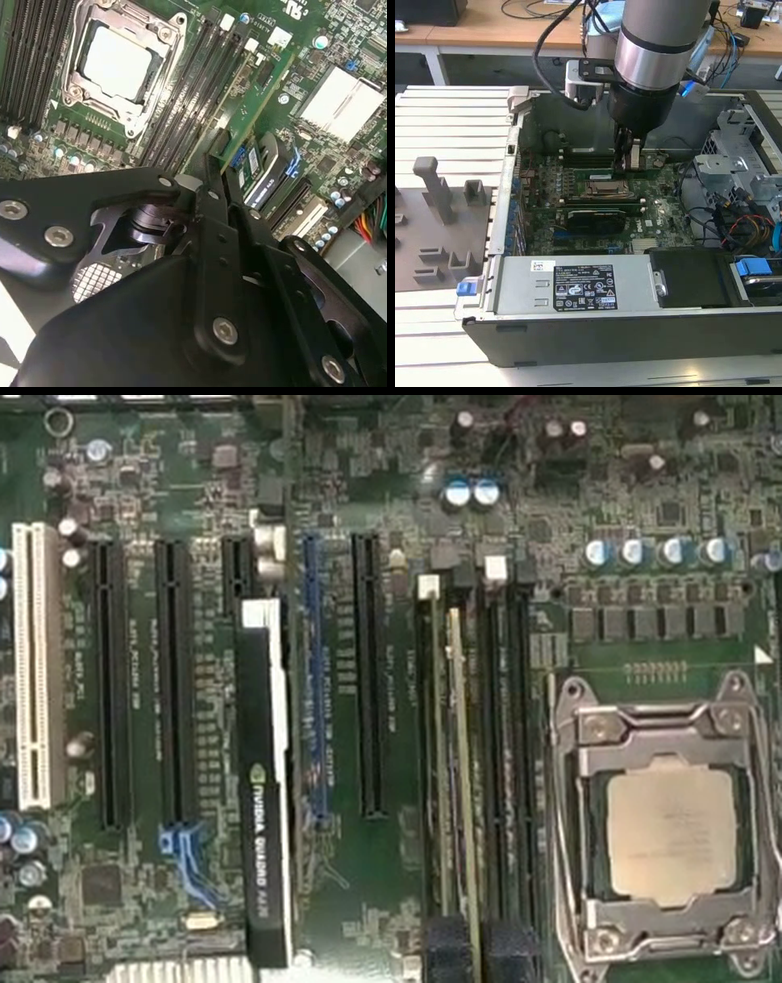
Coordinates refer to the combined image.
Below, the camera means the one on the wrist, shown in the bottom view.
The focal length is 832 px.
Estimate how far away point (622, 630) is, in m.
0.27
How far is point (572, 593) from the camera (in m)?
0.28
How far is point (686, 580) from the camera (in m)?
0.28
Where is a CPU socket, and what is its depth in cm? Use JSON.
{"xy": [667, 825], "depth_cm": 26.9}
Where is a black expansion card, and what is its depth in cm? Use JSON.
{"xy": [262, 770], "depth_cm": 19.7}
